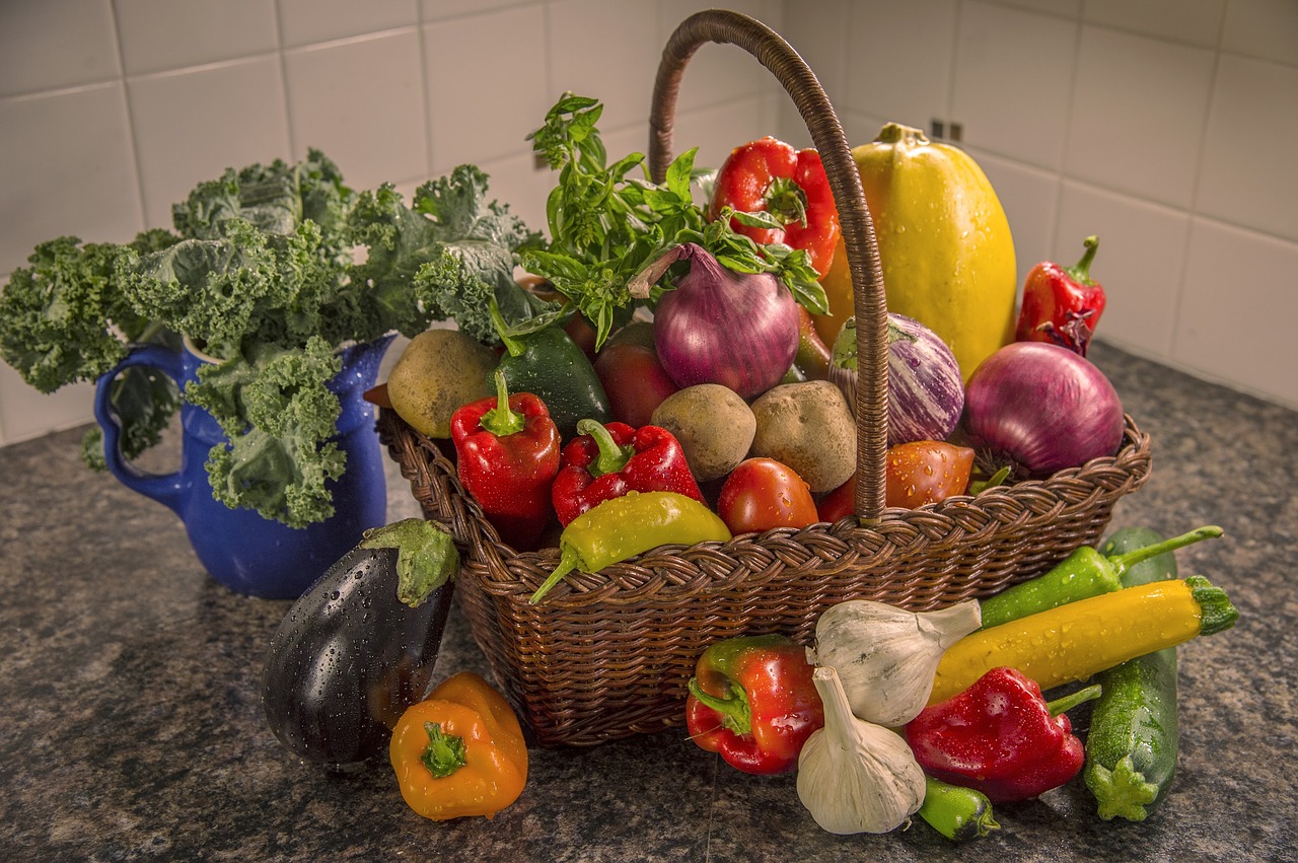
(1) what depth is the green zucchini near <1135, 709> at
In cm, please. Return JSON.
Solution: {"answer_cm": 106.0}
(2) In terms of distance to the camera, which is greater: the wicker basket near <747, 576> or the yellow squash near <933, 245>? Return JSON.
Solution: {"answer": "yellow squash"}
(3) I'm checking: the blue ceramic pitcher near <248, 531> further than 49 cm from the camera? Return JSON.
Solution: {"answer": true}
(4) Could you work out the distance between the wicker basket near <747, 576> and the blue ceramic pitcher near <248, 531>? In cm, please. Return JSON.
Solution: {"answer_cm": 33.1}
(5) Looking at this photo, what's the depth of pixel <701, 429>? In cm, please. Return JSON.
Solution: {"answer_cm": 104.9}
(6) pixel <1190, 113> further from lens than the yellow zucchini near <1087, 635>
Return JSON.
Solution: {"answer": true}
